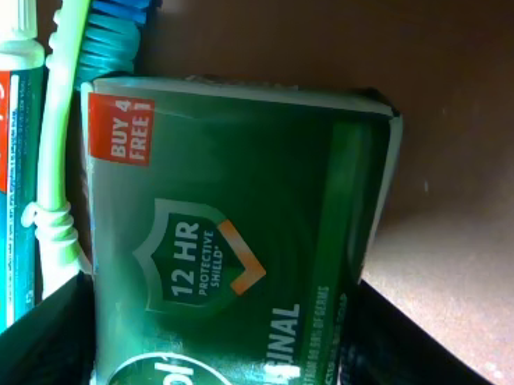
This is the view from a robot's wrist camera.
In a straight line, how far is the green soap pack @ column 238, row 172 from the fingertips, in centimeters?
3.7

